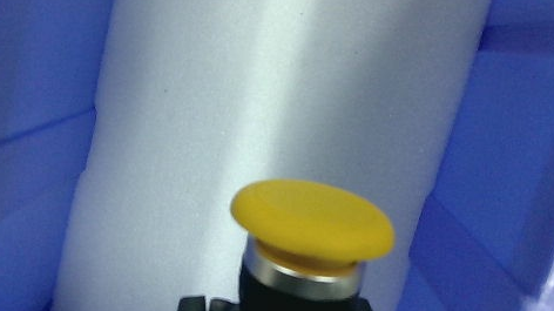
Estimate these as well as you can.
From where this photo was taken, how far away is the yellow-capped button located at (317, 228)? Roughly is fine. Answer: 13cm from the camera.
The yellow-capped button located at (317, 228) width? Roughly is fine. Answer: Close to 4cm.
